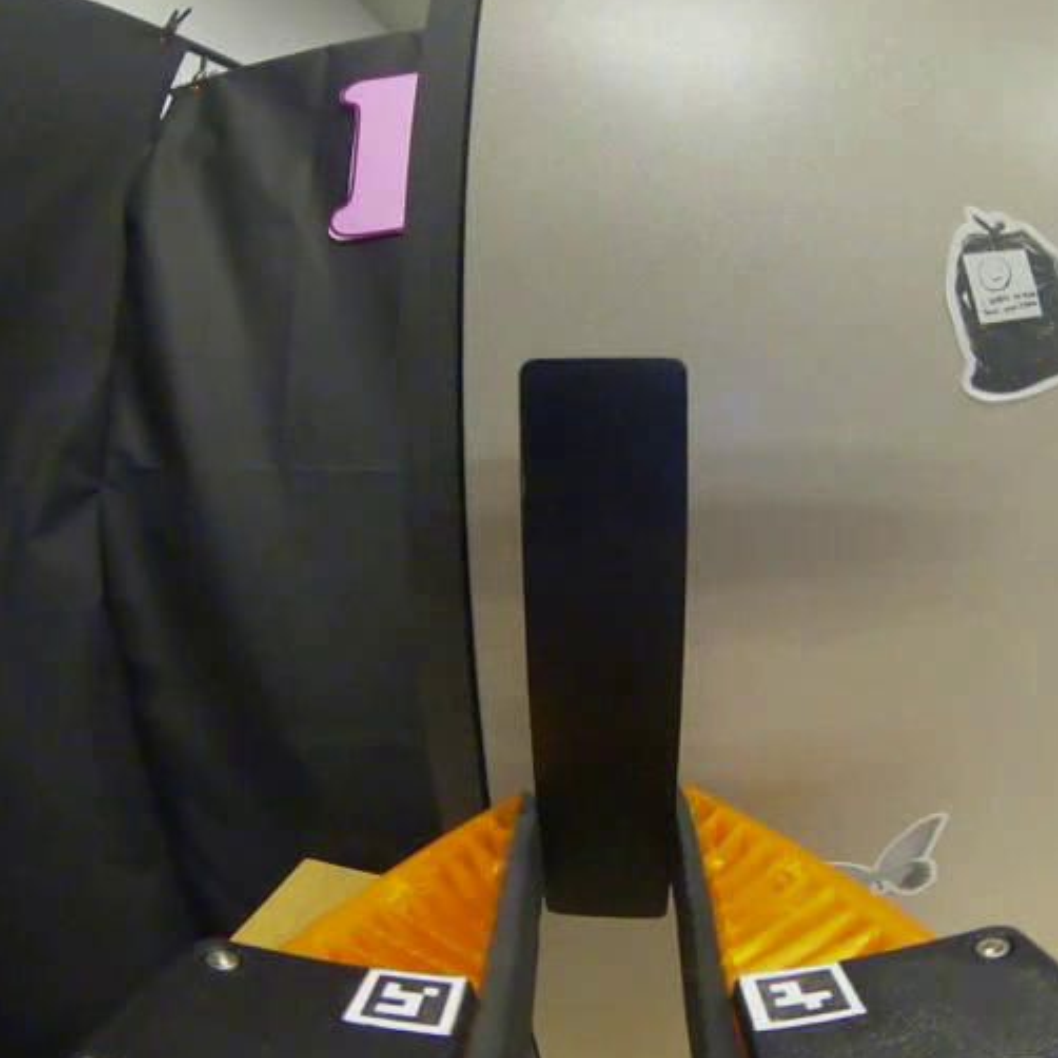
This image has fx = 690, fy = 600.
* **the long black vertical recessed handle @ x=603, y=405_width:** 3 cm
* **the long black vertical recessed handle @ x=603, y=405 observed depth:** 11 cm
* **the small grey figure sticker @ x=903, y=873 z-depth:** 16 cm
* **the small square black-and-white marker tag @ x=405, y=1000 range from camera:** 6 cm
